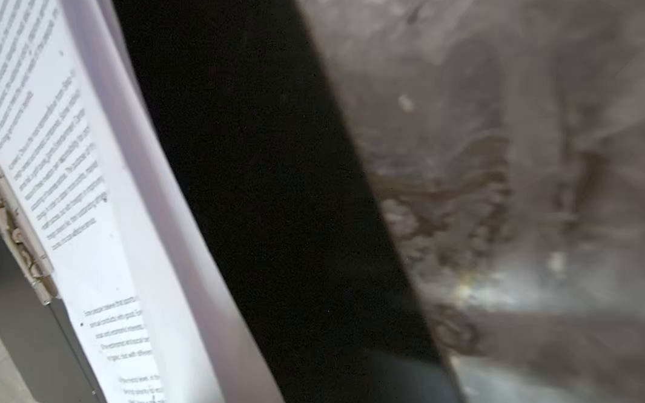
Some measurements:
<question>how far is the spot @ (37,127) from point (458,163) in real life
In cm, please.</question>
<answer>~15.9cm</answer>
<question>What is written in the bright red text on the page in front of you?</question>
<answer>The text on the page isn't bright red; it's dark print on white.</answer>
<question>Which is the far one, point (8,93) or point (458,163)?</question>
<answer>point (8,93)</answer>
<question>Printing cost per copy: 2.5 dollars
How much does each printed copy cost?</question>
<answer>2.5 dollars</answer>
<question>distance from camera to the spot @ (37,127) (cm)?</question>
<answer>~15.0cm</answer>
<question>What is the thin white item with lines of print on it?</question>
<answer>Sheets of paper</answer>
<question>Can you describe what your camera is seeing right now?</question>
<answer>It's a blurry close-up of printed white pages by a metal clip on the left, a wide black strip in the middle, and a mottled grey-brown surface on the right.</answer>
